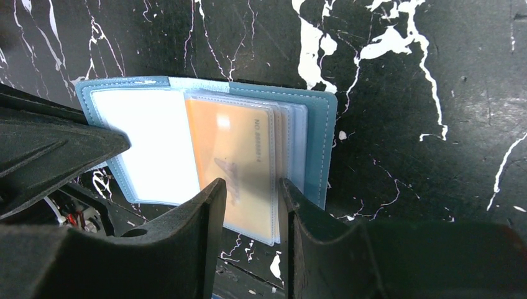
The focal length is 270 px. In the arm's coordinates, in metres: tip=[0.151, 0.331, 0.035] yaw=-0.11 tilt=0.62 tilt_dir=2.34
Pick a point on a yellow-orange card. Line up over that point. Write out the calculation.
Yellow-orange card: at (231, 135)
Going straight down, the gripper lands at: (256, 177)
Offset right in the image ≈ -0.015 m
Offset up in the image ≈ 0.025 m
Image right, in the arm's axes = (cos(yaw), sin(yaw)) = (cos(-0.11), sin(-0.11)) = (0.994, -0.110)
Image up, in the arm's axes = (-sin(yaw), cos(yaw)) = (0.110, 0.994)
Move = offset right × image right + offset up × image up = -0.015 × (0.994, -0.110) + 0.025 × (0.110, 0.994) = (-0.012, 0.026) m
New position = tip + move = (0.151, 0.331) + (-0.012, 0.026) = (0.139, 0.357) m
Length of the move = √((-0.012)² + 0.026²) = 0.029 m
Already lined up (within 0.02 m)? 0.029 ≥ 0.02, so no
